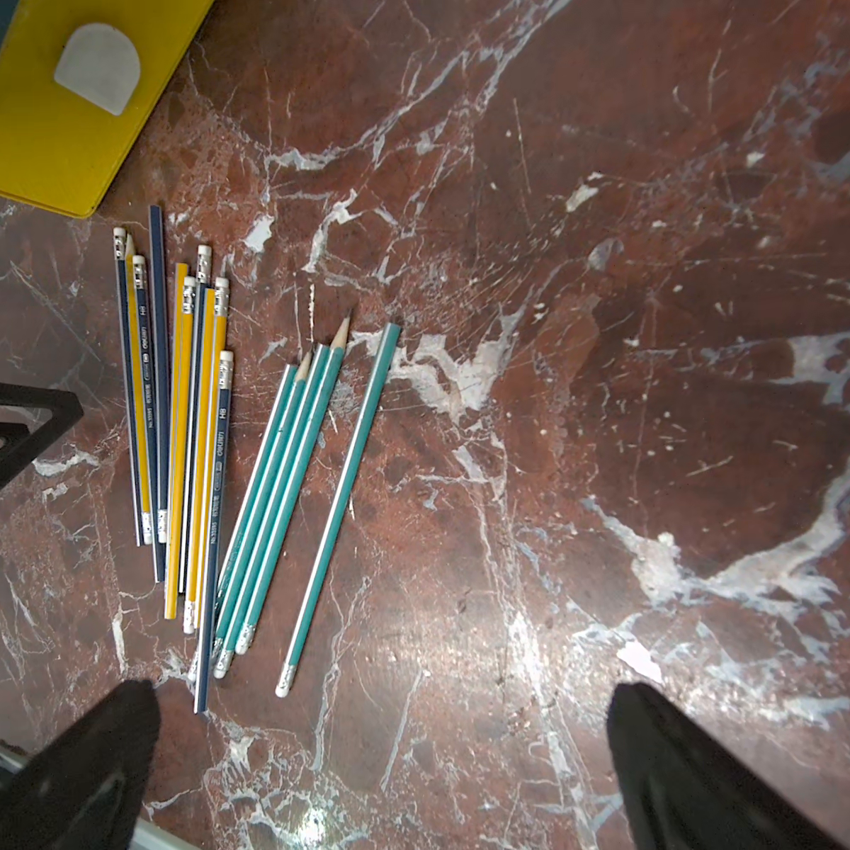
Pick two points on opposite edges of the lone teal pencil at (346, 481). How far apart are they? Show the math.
True size: about 18.7 cm
Opposite edges: (283, 696), (394, 323)
Size in the image = sqrt((394 - 283)^2 + (696 - 323)^2) = 389 px
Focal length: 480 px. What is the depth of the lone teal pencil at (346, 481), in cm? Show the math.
Depth = focal length * true size / size in the image = 480 * 18.7 / 389 = 23.1 cm
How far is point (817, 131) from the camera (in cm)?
14.5
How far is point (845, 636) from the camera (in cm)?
14.7
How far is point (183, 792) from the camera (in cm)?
30.3
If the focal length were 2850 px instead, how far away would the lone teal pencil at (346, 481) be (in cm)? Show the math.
Depth = focal length * true size / size in the image = 2850 * 18.7 / 389 = 137.0 cm
